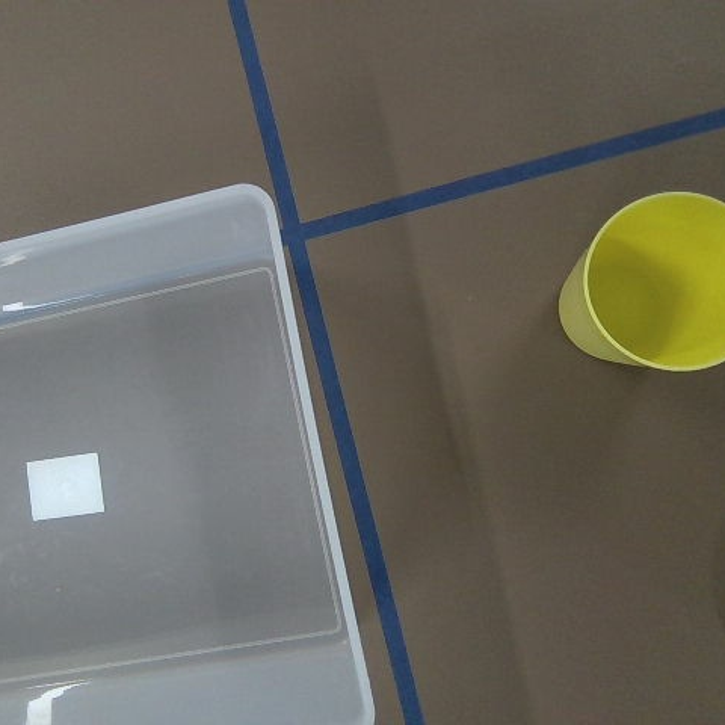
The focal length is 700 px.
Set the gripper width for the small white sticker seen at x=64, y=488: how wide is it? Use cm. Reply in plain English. Around 4 cm, I'd say.
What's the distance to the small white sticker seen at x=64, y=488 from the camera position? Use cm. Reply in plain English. 41 cm.
